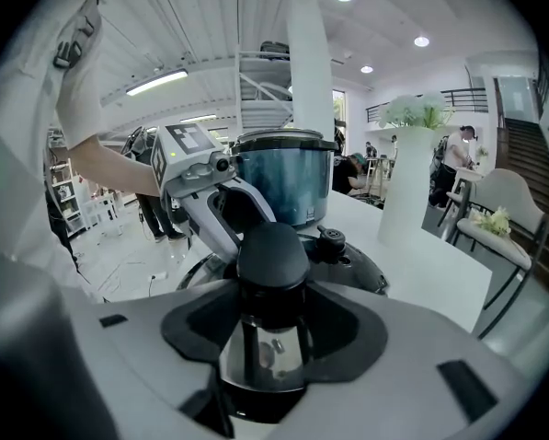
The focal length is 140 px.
Find the distance between the surface at (162, 214) and the knob located at (330, 241).

2.06 metres.

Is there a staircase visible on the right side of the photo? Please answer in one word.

Yes

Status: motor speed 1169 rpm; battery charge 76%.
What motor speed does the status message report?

1169 rpm

How far from the camera would you say the knob located at (330, 241) is?

0.14 metres.

How far into the scene is the surface at (355, 127), counting from the camera?

5.21 metres.

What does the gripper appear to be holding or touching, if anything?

A black handle-like part above a shiny surface

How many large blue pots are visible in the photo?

There is one large blue pot.

How far back from the lens is the surface at (185, 246)?

1.62 metres.

